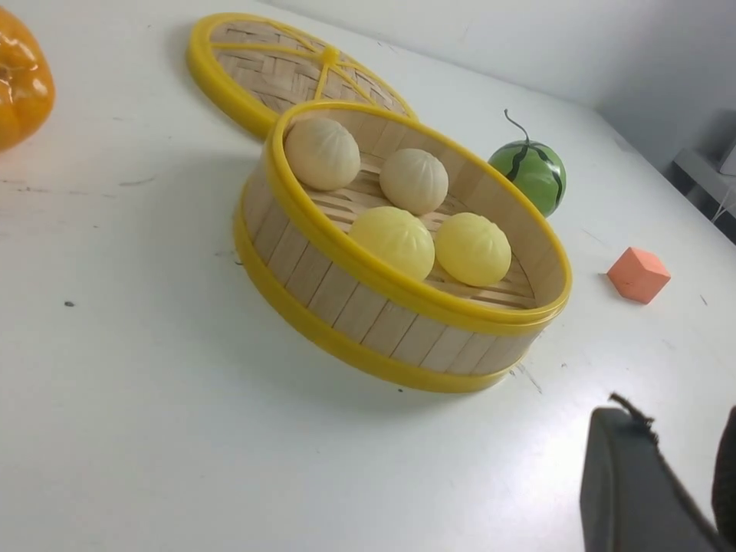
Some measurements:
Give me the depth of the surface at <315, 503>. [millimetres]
311

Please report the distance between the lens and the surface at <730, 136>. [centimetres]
133.9

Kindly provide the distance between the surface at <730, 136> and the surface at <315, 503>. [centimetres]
132.2

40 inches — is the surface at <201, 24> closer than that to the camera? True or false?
True.

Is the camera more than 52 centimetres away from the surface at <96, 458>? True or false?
False.

